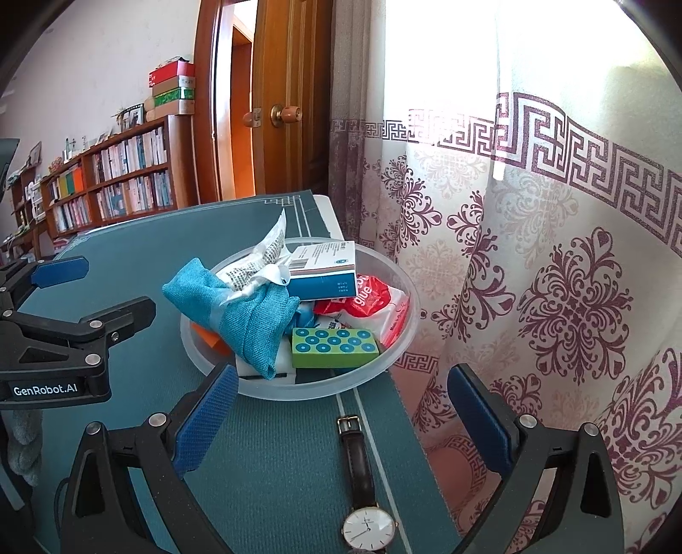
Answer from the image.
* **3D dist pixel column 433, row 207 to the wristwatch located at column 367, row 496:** 32.0 centimetres.
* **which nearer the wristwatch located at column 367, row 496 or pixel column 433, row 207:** The wristwatch located at column 367, row 496.
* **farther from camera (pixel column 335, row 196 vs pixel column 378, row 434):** Pixel column 335, row 196.
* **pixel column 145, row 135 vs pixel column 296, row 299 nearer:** Pixel column 296, row 299.
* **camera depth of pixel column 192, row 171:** 122.8 centimetres.
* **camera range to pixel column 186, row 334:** 19.0 centimetres.
